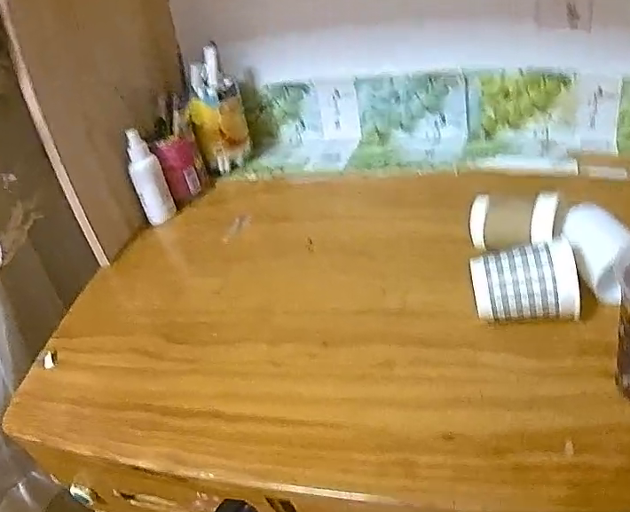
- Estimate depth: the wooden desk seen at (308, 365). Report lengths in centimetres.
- about 46.2 cm
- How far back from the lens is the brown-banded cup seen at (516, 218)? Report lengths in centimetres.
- about 48.3 cm
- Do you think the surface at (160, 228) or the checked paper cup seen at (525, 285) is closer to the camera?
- the checked paper cup seen at (525, 285)
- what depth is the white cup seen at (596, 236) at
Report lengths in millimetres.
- about 436 mm
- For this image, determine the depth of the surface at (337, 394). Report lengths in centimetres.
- about 42.9 cm
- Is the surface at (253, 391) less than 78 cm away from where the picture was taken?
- yes
